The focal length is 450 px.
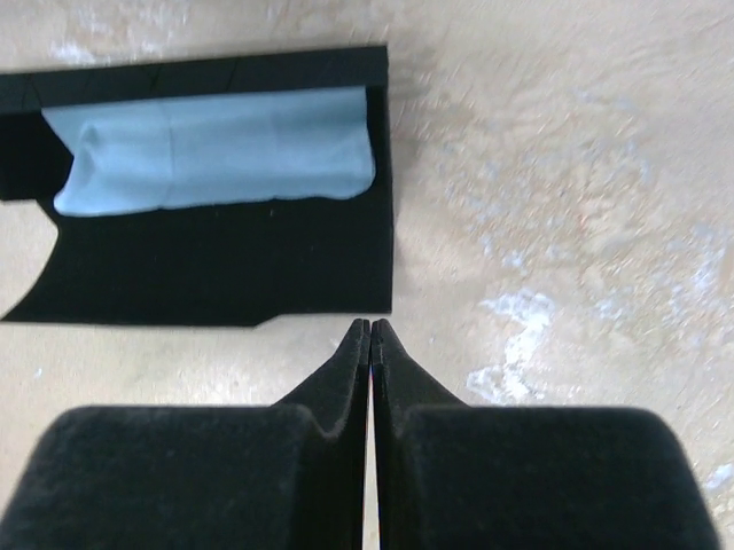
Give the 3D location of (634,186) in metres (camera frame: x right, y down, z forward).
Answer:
(0.112, -0.041, 0.192)

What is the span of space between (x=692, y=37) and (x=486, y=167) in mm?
95

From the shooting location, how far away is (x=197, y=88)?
166 millimetres

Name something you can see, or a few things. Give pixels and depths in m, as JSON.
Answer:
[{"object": "light blue cloth", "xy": [207, 149], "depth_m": 0.197}]

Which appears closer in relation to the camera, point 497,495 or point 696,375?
point 497,495

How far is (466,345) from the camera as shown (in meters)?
0.21

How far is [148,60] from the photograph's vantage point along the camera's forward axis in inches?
7.74

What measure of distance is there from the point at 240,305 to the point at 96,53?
0.13 m

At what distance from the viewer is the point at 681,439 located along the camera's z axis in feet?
0.69

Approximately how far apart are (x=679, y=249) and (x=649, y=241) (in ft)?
0.04

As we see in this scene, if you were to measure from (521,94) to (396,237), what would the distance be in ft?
0.26

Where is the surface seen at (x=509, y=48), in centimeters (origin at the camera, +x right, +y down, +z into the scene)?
(5.6, -9.7, 18.6)

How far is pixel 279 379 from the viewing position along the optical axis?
21.9cm

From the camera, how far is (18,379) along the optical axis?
23.0 cm

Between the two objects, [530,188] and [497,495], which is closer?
[497,495]

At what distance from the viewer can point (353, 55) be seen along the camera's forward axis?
16.3 centimetres

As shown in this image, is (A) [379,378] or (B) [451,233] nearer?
(A) [379,378]

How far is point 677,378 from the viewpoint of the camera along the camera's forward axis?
20.5 centimetres
